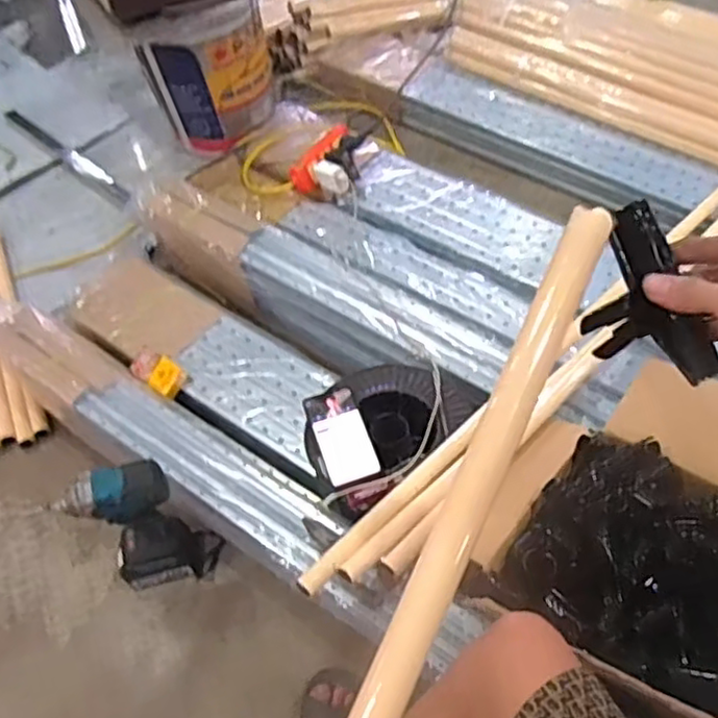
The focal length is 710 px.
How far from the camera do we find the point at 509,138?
162.8 centimetres

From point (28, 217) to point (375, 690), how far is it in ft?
5.289

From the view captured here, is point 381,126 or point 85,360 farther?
point 381,126

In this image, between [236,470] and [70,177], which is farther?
[70,177]

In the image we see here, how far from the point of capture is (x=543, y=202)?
155.3cm

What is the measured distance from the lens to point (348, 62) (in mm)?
1937

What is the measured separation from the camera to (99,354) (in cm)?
127.2

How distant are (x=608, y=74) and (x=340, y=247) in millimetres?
746

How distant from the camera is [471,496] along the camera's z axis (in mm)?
404

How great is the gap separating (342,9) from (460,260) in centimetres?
83.1

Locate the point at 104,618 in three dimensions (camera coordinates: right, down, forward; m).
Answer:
(-0.378, 0.399, 1.075)

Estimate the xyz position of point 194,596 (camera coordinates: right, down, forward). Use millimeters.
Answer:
(-248, 371, 1080)

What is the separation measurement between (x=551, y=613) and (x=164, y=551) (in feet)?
1.932

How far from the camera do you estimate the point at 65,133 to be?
74.93 inches

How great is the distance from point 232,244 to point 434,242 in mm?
370

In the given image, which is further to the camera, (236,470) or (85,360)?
(85,360)

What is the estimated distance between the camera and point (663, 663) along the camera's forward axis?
75.7 centimetres

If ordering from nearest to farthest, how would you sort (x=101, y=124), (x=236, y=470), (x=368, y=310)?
(x=236, y=470) < (x=368, y=310) < (x=101, y=124)

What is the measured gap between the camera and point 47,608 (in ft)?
3.635

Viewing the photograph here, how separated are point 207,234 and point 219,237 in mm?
21

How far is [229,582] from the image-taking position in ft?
3.558

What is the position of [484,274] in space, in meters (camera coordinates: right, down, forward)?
(0.241, -0.144, 1.353)

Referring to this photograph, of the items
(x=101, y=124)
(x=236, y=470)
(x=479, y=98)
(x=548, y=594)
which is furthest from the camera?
(x=101, y=124)
